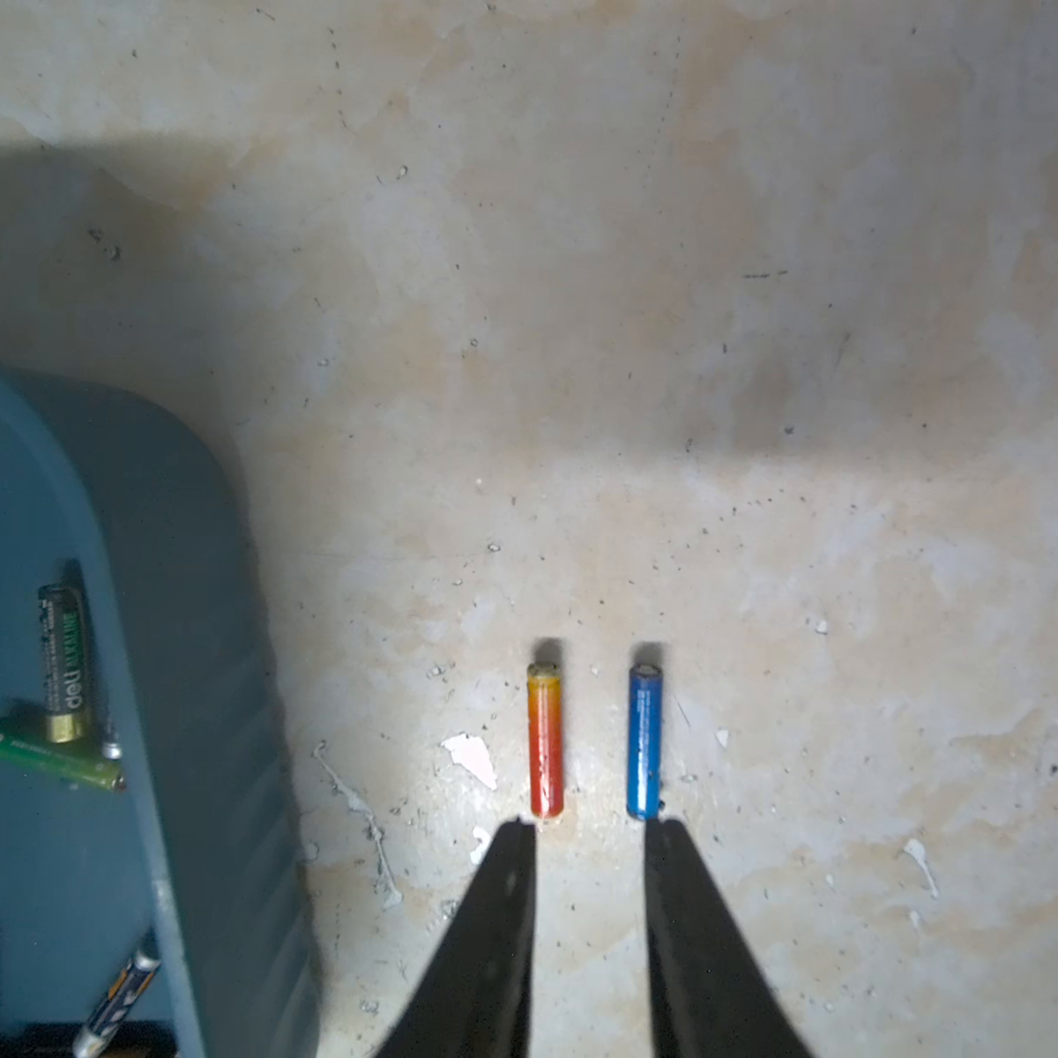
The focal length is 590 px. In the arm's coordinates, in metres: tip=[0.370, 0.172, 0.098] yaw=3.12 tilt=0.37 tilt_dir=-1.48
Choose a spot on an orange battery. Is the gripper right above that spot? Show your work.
Orange battery: at (542, 674)
Where the gripper would land: (575, 670)
Error right in the picture ≈ -0.010 m
Error up in the picture ≈ 0.002 m
Picture right, in the arm's axes = (cos(yaw), sin(yaw)) = (cos(3.12), sin(3.12)) = (-1.000, 0.022)
Picture up, in the arm's axes = (-sin(yaw), cos(yaw)) = (-0.022, -1.000)
Move = error right · picture right + error up · picture up = -0.010 · (-1.000, 0.022) + 0.002 · (-0.022, -1.000) = (0.010, -0.002) m
New position = tip + move = (0.370, 0.172) + (0.010, -0.002) = (0.380, 0.170) m
Length of the move = √(0.010² + (-0.002)²) = 0.010 m
Lined up (within 0.02 m)? 0.010 < 0.02, so yes
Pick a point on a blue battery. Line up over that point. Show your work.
Blue battery: at (643, 677)
Where the gripper would land: (575, 670)
Error right in the picture ≈ 0.019 m
Error up in the picture ≈ 0.001 m
Picture right, in the arm's axes = (cos(yaw), sin(yaw)) = (cos(3.12), sin(3.12)) = (-1.000, 0.022)
Picture up, in the arm's axes = (-sin(yaw), cos(yaw)) = (-0.022, -1.000)
Move = error right · picture right + error up · picture up = 0.019 · (-1.000, 0.022) + 0.001 · (-0.022, -1.000) = (-0.019, -0.001) m
New position = tip + move = (0.370, 0.172) + (-0.019, -0.001) = (0.351, 0.171) m
Length of the move = √((-0.019)² + (-0.001)²) = 0.019 m
Lined up to begin with (within 0.02 m)? 0.019 < 0.02, so yes
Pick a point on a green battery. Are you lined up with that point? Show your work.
Green battery: at (8, 740)
Where the gripper would land: (575, 670)
Error right in the picture ≈ -0.169 m
Error up in the picture ≈ -0.019 m
Picture right, in the arm's axes = (cos(yaw), sin(yaw)) = (cos(3.12), sin(3.12)) = (-1.000, 0.022)
Picture up, in the arm's axes = (-sin(yaw), cos(yaw)) = (-0.022, -1.000)
Move = error right · picture right + error up · picture up = -0.169 · (-1.000, 0.022) + (-0.019) · (-0.022, -1.000) = (0.169, 0.015) m
New position = tip + move = (0.370, 0.172) + (0.169, 0.015) = (0.539, 0.187) m
Length of the move = √(0.169² + 0.015²) = 0.170 m
Lined up (within 0.02 m)? 0.170 ≥ 0.02, so no
